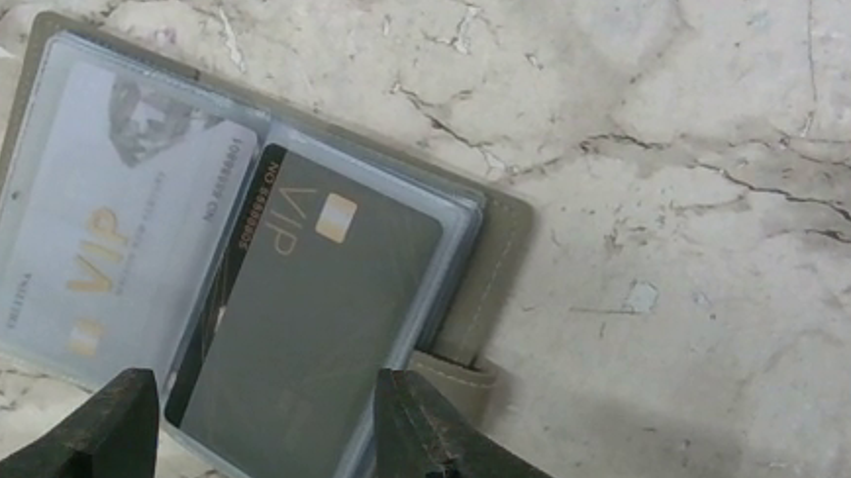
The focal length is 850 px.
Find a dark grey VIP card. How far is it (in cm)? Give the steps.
Location: (332, 247)
Endpoints: (233, 463), (358, 182)
Apparent size = sqrt((358 - 233)^2 + (463 - 182)^2) = 308 px
Actual size ≈ 8.4 cm
Depth = focal length * actual size / apparent size = 850 * 8.4 / 308 = 23.2 cm
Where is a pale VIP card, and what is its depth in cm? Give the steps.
Location: (89, 296)
Endpoints: (57, 367), (171, 88)
Apparent size = sqrt((171 - 57)^2 + (367 - 88)^2) = 301 px
Actual size ≈ 8.8 cm
Depth = focal length * actual size / apparent size = 850 * 8.8 / 301 = 24.9 cm
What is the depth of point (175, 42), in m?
0.246
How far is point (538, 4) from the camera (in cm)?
20.8
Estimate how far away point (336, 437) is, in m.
0.221
